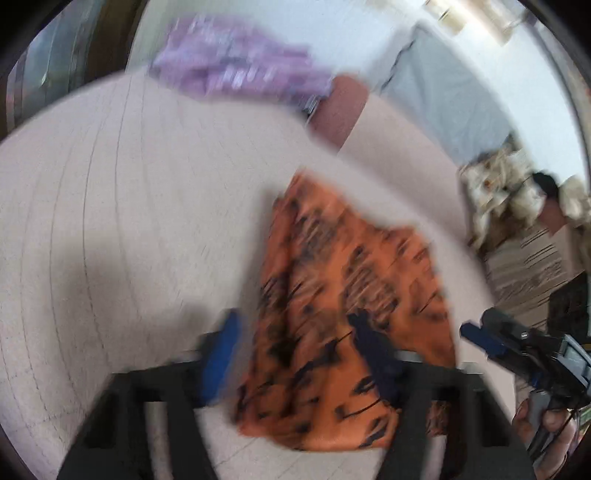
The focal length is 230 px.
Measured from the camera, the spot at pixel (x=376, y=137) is twenty-one inches away.
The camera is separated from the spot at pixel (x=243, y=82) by fifteen inches.
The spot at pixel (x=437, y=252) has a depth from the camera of nineteen inches.
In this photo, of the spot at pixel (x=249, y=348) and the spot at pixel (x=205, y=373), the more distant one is the spot at pixel (x=249, y=348).
